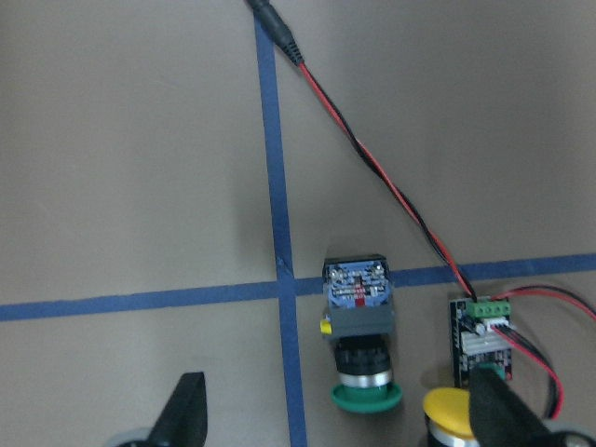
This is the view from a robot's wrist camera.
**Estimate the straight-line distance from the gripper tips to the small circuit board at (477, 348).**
12.0 cm

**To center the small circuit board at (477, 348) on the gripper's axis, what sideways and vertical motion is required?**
right by 8.6 cm / down by 2.1 cm

